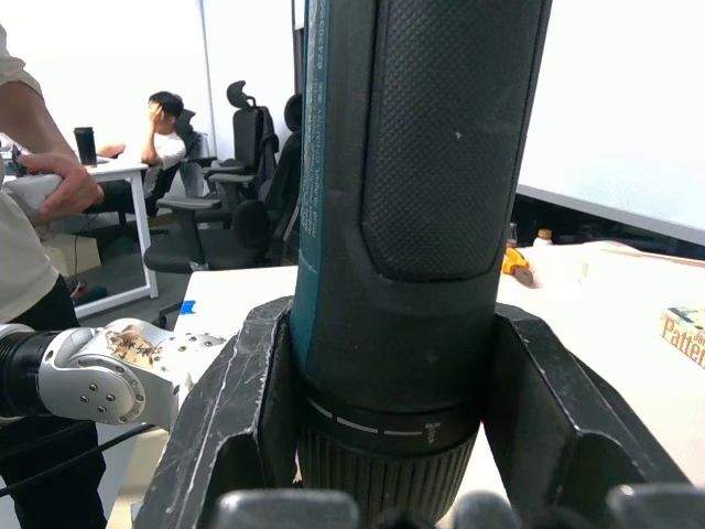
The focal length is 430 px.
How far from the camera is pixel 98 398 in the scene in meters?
0.255

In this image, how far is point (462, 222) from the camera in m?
0.063

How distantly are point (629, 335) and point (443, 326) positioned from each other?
0.523 metres

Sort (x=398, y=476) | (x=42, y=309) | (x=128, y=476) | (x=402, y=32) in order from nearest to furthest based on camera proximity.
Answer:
(x=402, y=32)
(x=398, y=476)
(x=128, y=476)
(x=42, y=309)

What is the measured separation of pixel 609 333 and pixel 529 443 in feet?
1.668

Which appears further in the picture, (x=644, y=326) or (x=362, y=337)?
(x=644, y=326)

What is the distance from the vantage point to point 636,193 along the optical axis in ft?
3.021

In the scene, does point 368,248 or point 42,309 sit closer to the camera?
point 368,248

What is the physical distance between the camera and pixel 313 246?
6.8cm

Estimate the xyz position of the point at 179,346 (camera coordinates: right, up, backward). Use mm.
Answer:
(-109, -52, -268)

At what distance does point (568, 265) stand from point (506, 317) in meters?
0.709

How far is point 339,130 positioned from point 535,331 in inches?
1.82

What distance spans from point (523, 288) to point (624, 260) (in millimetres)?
138

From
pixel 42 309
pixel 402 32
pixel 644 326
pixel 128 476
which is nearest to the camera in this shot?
pixel 402 32

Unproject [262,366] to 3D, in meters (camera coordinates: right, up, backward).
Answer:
(-0.014, -0.016, -0.066)

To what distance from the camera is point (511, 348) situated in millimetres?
74

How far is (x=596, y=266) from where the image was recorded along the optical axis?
0.612 m

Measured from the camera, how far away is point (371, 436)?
74 millimetres

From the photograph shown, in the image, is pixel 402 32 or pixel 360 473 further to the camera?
pixel 360 473

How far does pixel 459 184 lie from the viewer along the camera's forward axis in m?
0.062

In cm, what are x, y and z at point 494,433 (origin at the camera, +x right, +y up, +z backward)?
(2.6, -3.2, -8.0)

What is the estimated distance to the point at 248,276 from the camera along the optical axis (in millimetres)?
678
